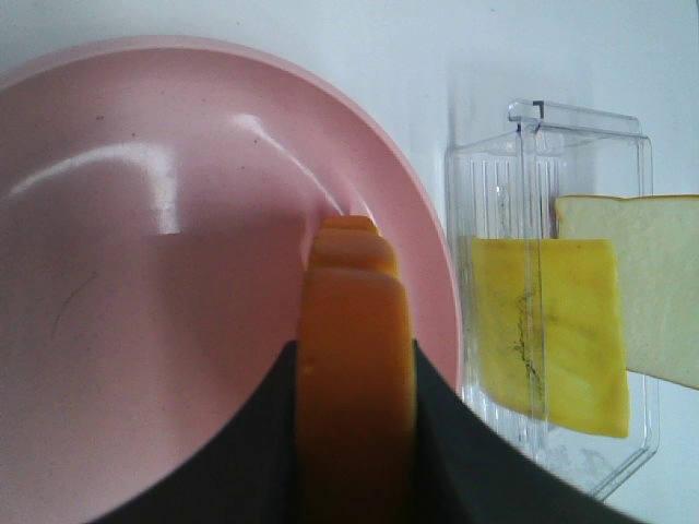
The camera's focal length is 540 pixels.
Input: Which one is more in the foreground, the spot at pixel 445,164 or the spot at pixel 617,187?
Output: the spot at pixel 445,164
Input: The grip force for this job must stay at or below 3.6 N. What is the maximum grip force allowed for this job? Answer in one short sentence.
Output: The maximum grip force is 3.6 N.
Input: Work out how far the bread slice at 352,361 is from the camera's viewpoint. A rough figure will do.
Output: around 0.08 meters
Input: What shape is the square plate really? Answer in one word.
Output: Round
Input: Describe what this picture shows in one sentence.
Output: Orange gripper fingers are over a pink plate, next to a clear plastic container with a yellow slice-like piece and what looks like a slice of bread.
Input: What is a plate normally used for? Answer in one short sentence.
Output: It is used to hold and serve food.
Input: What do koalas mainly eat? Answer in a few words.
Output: Mostly eucalyptus leaves
